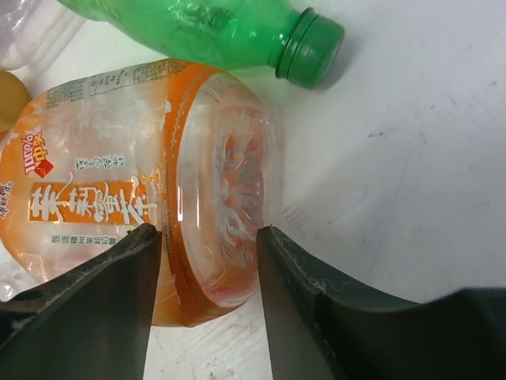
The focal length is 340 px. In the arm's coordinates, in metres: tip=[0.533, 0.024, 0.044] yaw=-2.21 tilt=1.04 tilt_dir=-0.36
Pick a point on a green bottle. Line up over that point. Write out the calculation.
Green bottle: at (233, 35)
Going straight down, the gripper lands at: (208, 231)
Error right in the image ≈ 0.011 m
Error up in the image ≈ 0.087 m
Image right, in the arm's axes = (cos(yaw), sin(yaw)) = (cos(-2.21), sin(-2.21)) = (-0.597, -0.803)
Image up, in the arm's axes = (-sin(yaw), cos(yaw)) = (0.803, -0.597)
Move = error right * image right + error up * image up = 0.011 * (-0.597, -0.803) + 0.087 * (0.803, -0.597) = (0.063, -0.061) m
New position = tip + move = (0.533, 0.024) + (0.063, -0.061) = (0.596, -0.037) m
Length of the move = sqrt(0.063^2 + (-0.061)^2) = 0.088 m
Lined up before moving (within 0.02 m)? 0.088 >= 0.02, so no
